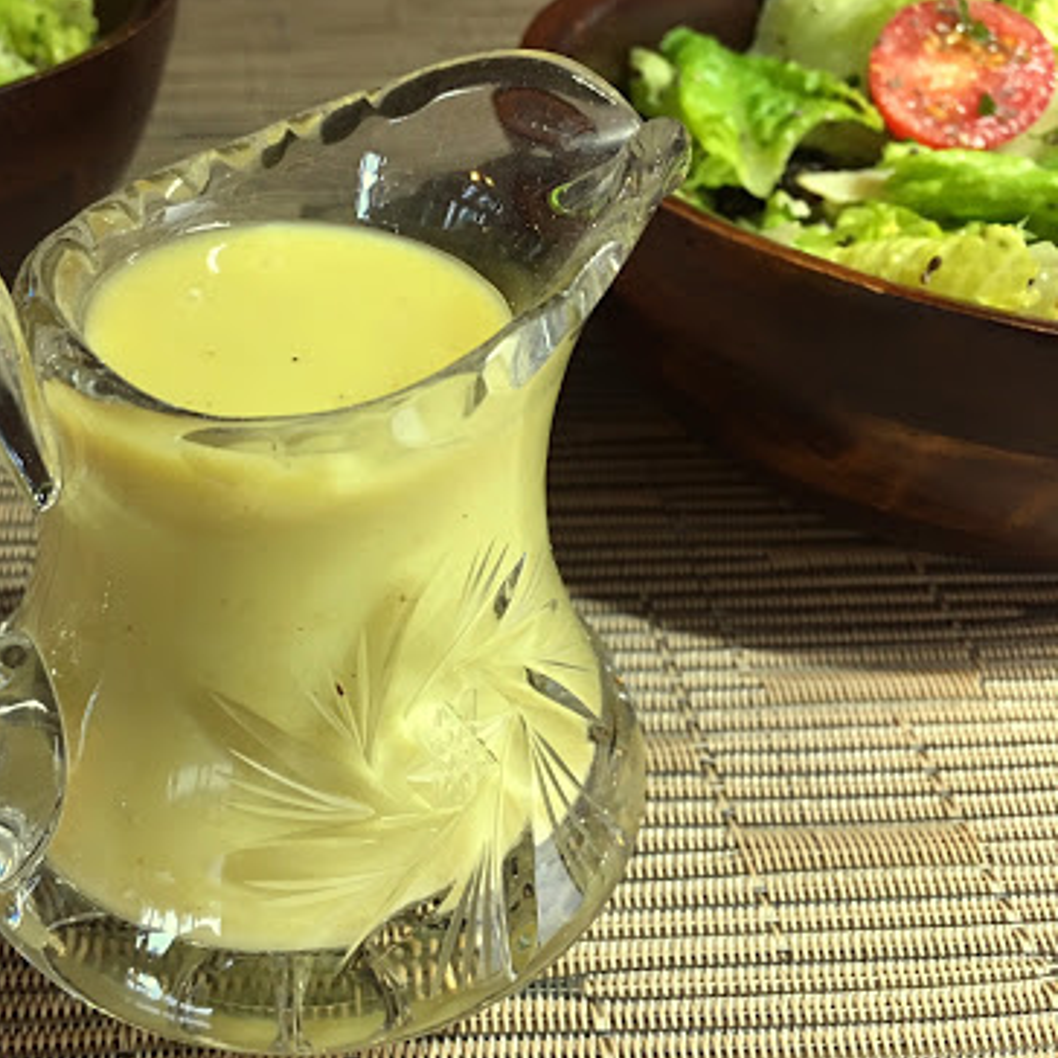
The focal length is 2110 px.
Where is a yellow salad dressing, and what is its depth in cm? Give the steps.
Position in the image: (303, 597)
Opposite edges: (303, 225), (303, 946)
Apparent size = 946 - 225 = 721 px
Real size ≈ 8.9 cm
Depth = focal length * real size / apparent size = 2110 * 8.9 / 721 = 26.0 cm
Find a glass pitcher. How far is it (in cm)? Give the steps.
Position in the image: (233, 585)
Opposite edges: (120, 193), (364, 1039)
Apparent size = sqrt((364 - 120)^2 + (1039 - 193)^2) = 880 px
Real size ≈ 10.9 cm
Depth = focal length * real size / apparent size = 2110 * 10.9 / 880 = 26.1 cm
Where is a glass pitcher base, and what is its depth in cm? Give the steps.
Position in the image: (356, 978)
Opposite edges: (77, 995), (617, 879)
Apparent size = sqrt((617 - 77)^2 + (995 - 879)^2) = 552 px
Real size ≈ 7.0 cm
Depth = focal length * real size / apparent size = 2110 * 7.0 / 552 = 26.8 cm
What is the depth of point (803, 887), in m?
0.295
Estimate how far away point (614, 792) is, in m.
0.287
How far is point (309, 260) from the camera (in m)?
0.281
